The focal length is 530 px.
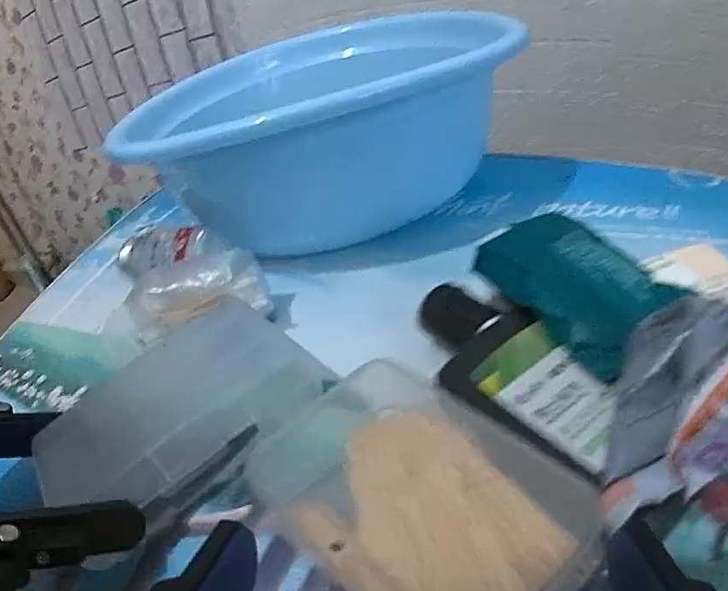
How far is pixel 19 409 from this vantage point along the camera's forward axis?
0.26 meters

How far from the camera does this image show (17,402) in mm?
265

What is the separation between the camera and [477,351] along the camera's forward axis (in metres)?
0.17

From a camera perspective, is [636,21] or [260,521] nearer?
[260,521]

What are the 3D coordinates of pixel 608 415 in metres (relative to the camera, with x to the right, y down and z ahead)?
(0.070, 0.033, 0.138)

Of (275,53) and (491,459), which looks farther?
(275,53)

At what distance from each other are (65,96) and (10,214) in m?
0.41

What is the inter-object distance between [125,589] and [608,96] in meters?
0.78

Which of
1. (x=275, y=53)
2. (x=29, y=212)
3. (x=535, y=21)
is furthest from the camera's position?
(x=29, y=212)

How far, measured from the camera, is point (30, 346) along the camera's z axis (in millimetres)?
312

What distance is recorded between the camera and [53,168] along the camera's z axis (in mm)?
1293

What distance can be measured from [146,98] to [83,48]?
0.22m

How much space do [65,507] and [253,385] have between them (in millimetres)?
78

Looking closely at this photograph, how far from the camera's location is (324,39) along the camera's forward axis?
396 mm

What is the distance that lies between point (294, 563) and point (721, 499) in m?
0.14

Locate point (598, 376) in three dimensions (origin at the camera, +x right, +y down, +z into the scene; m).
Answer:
(0.071, 0.023, 0.149)

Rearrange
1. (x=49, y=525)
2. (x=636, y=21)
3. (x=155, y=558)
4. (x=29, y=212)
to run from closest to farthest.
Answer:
(x=49, y=525) < (x=155, y=558) < (x=636, y=21) < (x=29, y=212)

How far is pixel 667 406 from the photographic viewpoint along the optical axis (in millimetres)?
112

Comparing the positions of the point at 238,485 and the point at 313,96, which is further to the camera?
the point at 313,96

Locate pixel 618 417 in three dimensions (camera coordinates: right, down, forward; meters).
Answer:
(0.064, 0.030, 0.120)

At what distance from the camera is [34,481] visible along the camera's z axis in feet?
0.69

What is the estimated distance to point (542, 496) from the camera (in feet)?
0.41

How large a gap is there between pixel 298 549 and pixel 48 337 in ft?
0.84
